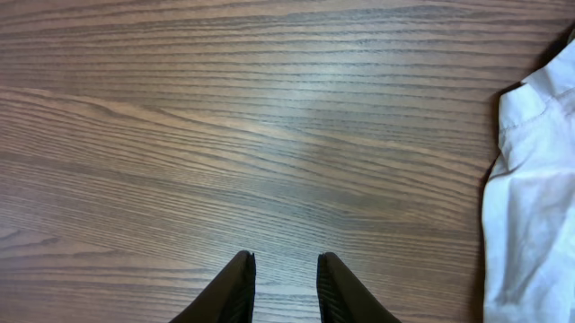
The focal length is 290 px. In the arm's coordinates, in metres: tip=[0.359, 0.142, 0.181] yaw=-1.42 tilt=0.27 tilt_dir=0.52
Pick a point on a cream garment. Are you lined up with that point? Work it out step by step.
Cream garment: at (530, 188)
Where the gripper would land: (305, 162)
Offset right in the image ≈ 0.189 m
Offset up in the image ≈ -0.015 m
Image right, in the arm's axes = (cos(yaw), sin(yaw)) = (cos(-1.42), sin(-1.42)) = (0.150, -0.989)
Image up, in the arm's axes = (-sin(yaw), cos(yaw)) = (0.989, 0.150)
Move = offset right × image right + offset up × image up = 0.189 × (0.150, -0.989) + (-0.015) × (0.989, 0.150) = (0.014, -0.189) m
Target = tip + move = (0.359, 0.142) + (0.014, -0.189) = (0.373, -0.047) m
Distance to move = √(0.014² + (-0.189)²) = 0.190 m
Lined up (within 0.02 m)? 0.190 ≥ 0.02, so no
